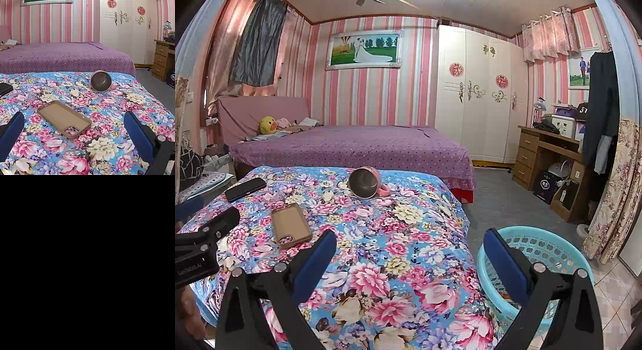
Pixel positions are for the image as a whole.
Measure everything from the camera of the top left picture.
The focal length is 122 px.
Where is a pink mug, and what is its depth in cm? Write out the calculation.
Position in the image: (101, 81)
Opposite edges: (90, 81), (111, 81)
Apparent size = 111 - 90 = 21 px
Actual size ≈ 8.0 cm
Depth = focal length × actual size / apparent size = 122 × 8.0 / 21 = 46.5 cm
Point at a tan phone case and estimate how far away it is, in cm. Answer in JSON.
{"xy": [63, 118], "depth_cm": 30.2}
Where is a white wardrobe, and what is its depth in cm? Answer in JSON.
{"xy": [124, 18], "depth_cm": 225.6}
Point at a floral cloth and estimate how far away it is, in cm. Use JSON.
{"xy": [73, 150], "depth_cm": 20.5}
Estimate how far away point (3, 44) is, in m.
2.240
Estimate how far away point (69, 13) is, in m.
2.733
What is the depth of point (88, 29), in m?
2.905
